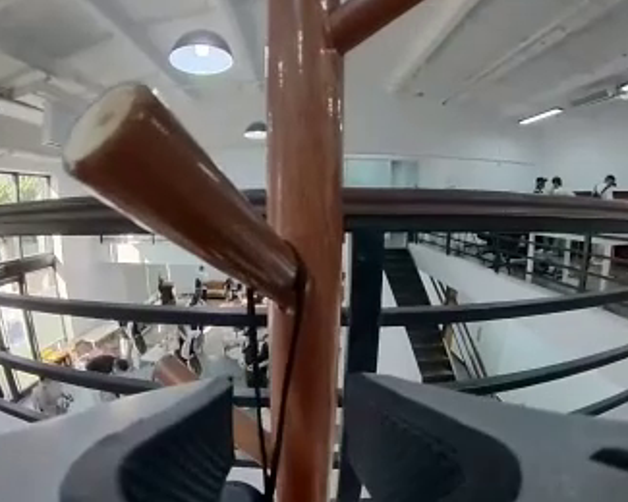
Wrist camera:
**Question:** How far does the camera sit from the point at (366,10)?
1: 0.4 ft 2: 0.3 ft
**Answer:** 2: 0.3 ft

**Question:** Please compute the straight-line distance between the point at (180,278) and the point at (151,33).
1: 8.6 ft 2: 83.2 ft 3: 18.3 ft 4: 39.0 ft
**Answer:** 3: 18.3 ft

**Question:** Identify whichever of the point at (250,0) and the point at (31,292) lies farther from the camera.
1: the point at (250,0) 2: the point at (31,292)
**Answer:** 2: the point at (31,292)

